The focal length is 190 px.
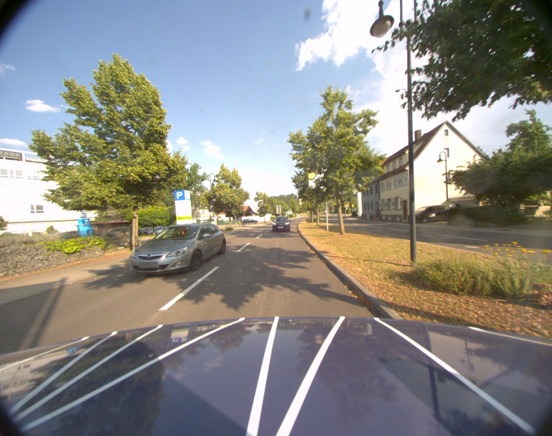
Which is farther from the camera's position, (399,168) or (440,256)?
(399,168)

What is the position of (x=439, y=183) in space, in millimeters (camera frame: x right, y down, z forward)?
(19874, -4445, 23703)

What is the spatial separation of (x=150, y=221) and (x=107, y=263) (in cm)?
1332

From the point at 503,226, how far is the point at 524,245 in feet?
27.1

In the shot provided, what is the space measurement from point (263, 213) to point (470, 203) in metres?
34.8

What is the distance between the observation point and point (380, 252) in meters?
7.49

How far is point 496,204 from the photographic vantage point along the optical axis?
54.3 ft

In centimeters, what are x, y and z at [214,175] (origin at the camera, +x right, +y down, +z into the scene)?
(-735, -524, 2265)

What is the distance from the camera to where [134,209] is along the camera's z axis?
976 centimetres

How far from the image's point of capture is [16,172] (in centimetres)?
3900

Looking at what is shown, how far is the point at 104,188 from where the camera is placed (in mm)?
8111

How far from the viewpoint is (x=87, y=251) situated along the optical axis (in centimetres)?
806

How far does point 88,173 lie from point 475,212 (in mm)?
24876

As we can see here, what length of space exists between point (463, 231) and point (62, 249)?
22903 mm

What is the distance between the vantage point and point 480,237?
1116 cm

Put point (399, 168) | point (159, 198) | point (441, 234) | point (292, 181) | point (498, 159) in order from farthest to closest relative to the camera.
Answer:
1. point (399, 168)
2. point (292, 181)
3. point (498, 159)
4. point (441, 234)
5. point (159, 198)

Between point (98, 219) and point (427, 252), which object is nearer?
point (427, 252)

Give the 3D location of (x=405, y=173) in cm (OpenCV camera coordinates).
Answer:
(1660, -597, 2505)

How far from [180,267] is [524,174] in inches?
951

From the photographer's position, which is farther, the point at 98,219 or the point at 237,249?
the point at 98,219

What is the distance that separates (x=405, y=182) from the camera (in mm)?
25566

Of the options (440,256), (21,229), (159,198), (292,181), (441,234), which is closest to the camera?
(440,256)

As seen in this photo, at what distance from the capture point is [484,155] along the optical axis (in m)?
22.9
